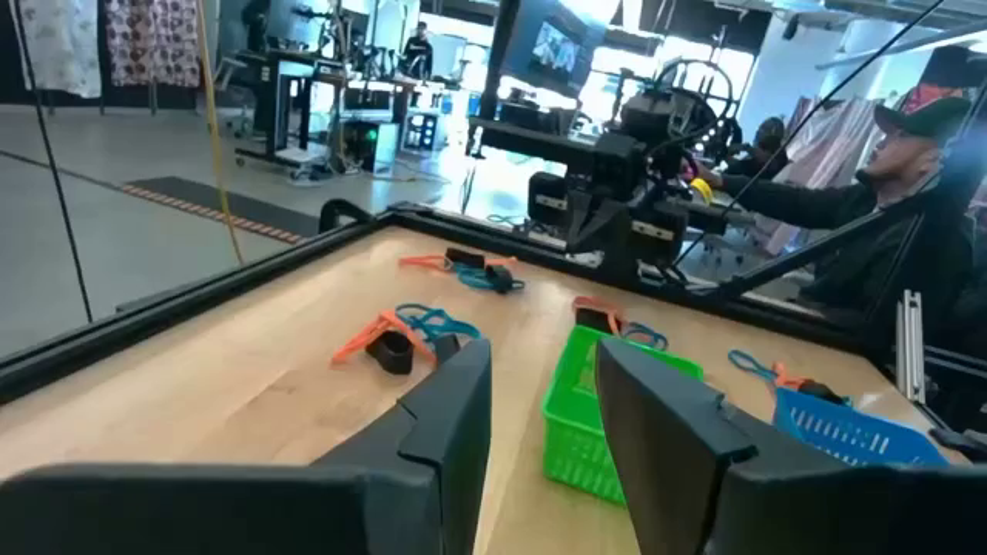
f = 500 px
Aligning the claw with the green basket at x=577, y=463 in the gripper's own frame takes 4 centimeters right and 17 centimeters down.
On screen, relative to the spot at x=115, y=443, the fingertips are higher.
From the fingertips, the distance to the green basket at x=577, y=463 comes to 24 centimeters.
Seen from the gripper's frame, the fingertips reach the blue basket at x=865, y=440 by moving 29 centimeters right, 20 centimeters down and 24 centimeters forward.
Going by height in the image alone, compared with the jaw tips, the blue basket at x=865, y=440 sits lower.
